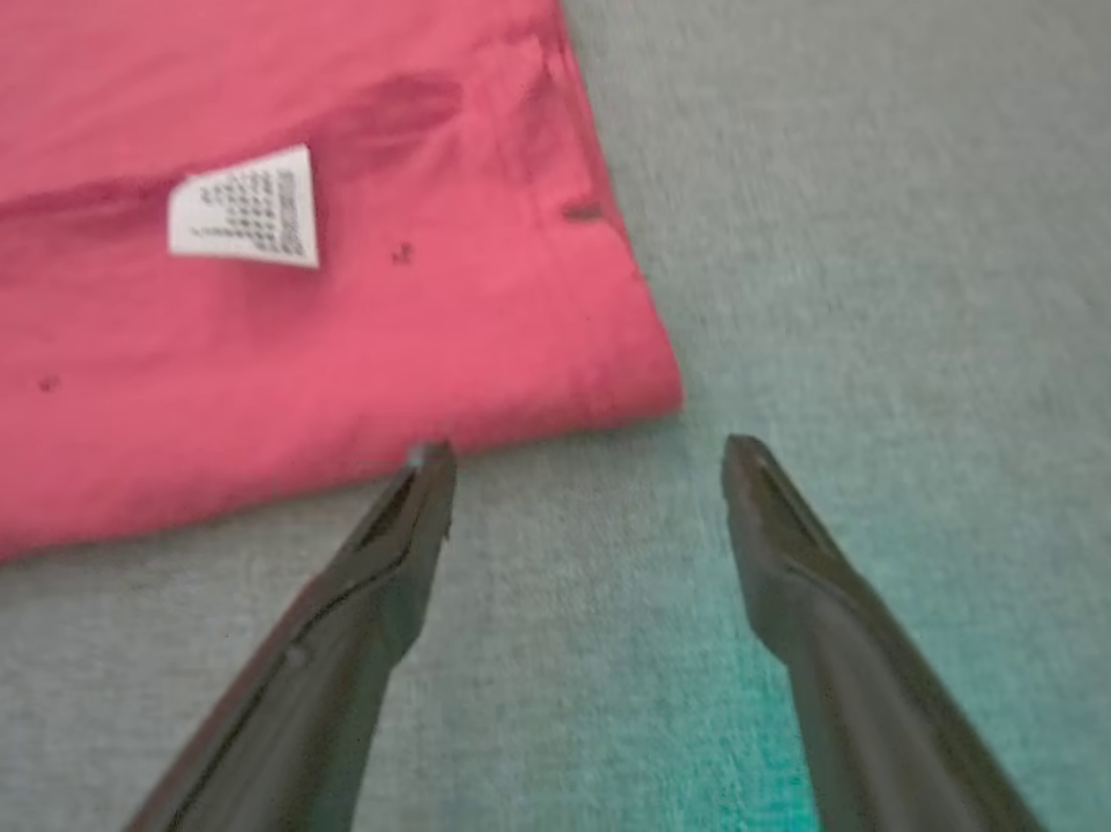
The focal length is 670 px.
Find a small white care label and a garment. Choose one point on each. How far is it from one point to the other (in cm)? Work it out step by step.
Small white care label: pixel (241, 208), depth ≈ 13.5 cm
Garment: pixel (7, 384), depth ≈ 12.8 cm
Difference across the image ≈ 5.6 cm
Depth difference = 13.5 - 12.8 = 0.7 cm
Total distance = √(difference across the image² + depth difference²) = √(5.6² + 0.7²) = 5.6 cm
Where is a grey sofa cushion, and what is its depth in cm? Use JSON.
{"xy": [1015, 97], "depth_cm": 17.8}
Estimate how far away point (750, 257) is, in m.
0.151
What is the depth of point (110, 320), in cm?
13.5
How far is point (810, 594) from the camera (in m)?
0.077
